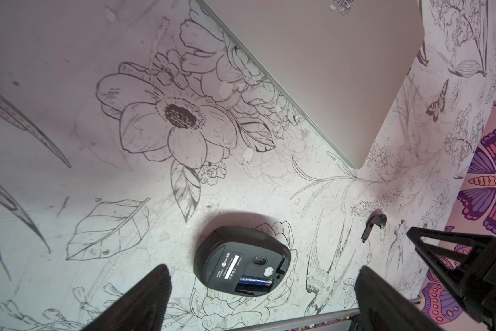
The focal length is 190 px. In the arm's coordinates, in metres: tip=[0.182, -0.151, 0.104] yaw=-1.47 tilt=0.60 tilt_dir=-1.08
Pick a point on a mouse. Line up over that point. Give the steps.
Mouse: pixel (245, 260)
Spot straight below the gripper: (207, 203)
Gap right in the picture ≈ 0.022 m
Gap up in the picture ≈ -0.045 m
Picture right, in the arm's axes = (cos(yaw), sin(yaw)) = (cos(-1.47), sin(-1.47)) = (0.101, -0.995)
Picture up, in the arm's axes = (-sin(yaw), cos(yaw)) = (0.995, 0.101)
Move = gap right · picture right + gap up · picture up = 0.022 · (0.101, -0.995) + (-0.045) · (0.995, 0.101) = (-0.043, -0.026) m
New position = tip + move = (0.182, -0.151) + (-0.043, -0.026) = (0.139, -0.177) m
Length of the move = √((-0.043)² + (-0.026)²) = 0.050 m
Lined up before the move (within 0.02 m)? 0.050 ≥ 0.02, so no
